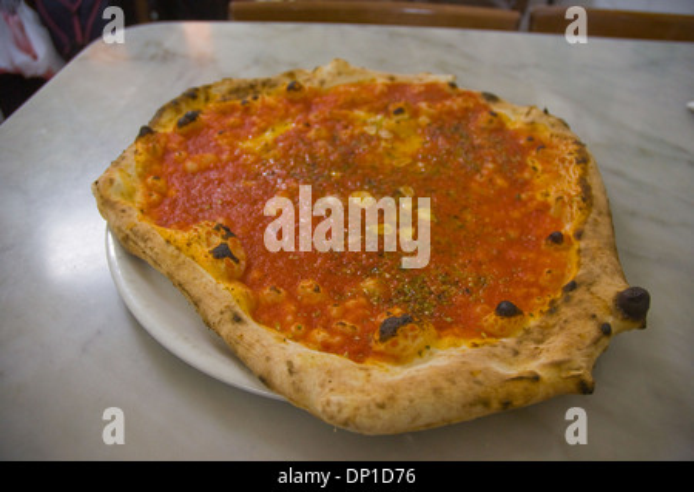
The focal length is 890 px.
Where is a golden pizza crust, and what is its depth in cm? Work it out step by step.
Position in the image: (431, 375)
Edge pixels: (102, 213), (643, 324)
Size in the image = √((643 − 102)² + (324 − 213)²) = 552 px
Physical size ≈ 30.3 cm
Depth = focal length × physical size / size in the image = 890 × 30.3 / 552 = 48.9 cm
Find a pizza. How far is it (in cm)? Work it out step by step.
Position in the image: (380, 241)
Edge pixels: (111, 167), (643, 315)
Size in the image = √((643 − 111)² + (315 − 167)²) = 552 px
Physical size ≈ 35.3 cm
Depth = focal length × physical size / size in the image = 890 × 35.3 / 552 = 56.9 cm
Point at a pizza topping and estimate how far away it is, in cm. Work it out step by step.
Position in the image: (372, 170)
Edge pixels: (144, 176), (576, 241)
Size in the image = √((576 − 144)² + (241 − 176)²) = 437 px
Physical size ≈ 29.9 cm
Depth = focal length × physical size / size in the image = 890 × 29.9 / 437 = 60.9 cm
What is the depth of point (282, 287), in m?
0.54
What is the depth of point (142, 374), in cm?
52.2
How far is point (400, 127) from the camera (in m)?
0.67
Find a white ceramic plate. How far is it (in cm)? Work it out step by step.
Position in the image: (176, 320)
Edge pixels: (107, 253), (281, 398)
Size in the image = √((281 − 107)² + (398 − 253)²) = 226 px
Physical size ≈ 13.2 cm
Depth = focal length × physical size / size in the image = 890 × 13.2 / 226 = 52.0 cm
